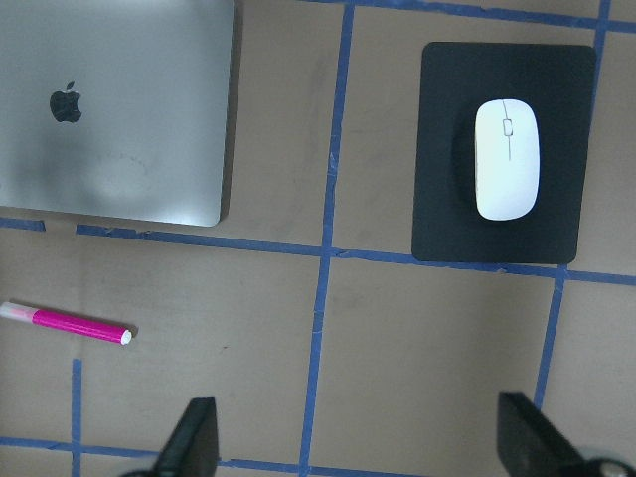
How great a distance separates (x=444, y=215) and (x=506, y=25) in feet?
0.61

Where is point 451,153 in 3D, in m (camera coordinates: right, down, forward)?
(0.124, -0.080, 0.446)

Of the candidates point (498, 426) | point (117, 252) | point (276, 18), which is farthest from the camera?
point (117, 252)

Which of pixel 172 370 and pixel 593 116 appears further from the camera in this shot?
pixel 172 370

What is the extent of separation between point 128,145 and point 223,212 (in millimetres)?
108

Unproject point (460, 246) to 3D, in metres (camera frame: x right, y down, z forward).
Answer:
(0.136, 0.011, 0.459)

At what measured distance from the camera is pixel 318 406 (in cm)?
48.5

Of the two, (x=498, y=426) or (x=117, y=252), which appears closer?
(x=498, y=426)

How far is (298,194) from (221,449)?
0.940 feet

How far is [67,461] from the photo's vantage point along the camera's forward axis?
496mm

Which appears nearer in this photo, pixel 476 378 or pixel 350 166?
pixel 350 166

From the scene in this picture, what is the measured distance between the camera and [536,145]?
0.42m

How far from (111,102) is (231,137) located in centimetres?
11.6

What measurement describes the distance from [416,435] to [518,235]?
23.6cm

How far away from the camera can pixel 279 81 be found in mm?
436

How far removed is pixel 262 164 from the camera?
0.45 metres

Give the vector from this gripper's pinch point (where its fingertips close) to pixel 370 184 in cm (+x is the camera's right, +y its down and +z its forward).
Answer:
(3.4, -11.0, 29.1)

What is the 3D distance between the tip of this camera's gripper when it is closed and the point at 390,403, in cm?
35.0

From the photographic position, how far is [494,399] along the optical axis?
48.3cm

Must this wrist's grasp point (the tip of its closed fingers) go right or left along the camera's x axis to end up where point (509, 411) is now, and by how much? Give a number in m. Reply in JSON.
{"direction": "right", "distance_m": 0.044}

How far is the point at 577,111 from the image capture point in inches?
17.31

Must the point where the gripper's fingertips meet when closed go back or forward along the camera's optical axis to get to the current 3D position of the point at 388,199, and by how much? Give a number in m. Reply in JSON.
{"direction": "forward", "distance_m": 0.293}

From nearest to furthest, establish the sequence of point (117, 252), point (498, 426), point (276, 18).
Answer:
point (498, 426) < point (276, 18) < point (117, 252)

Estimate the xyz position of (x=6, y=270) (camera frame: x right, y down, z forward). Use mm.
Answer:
(-322, 36, 464)

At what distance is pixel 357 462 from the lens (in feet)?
1.62

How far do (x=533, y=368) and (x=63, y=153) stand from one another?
1.697 ft

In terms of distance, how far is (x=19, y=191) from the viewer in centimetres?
44.5
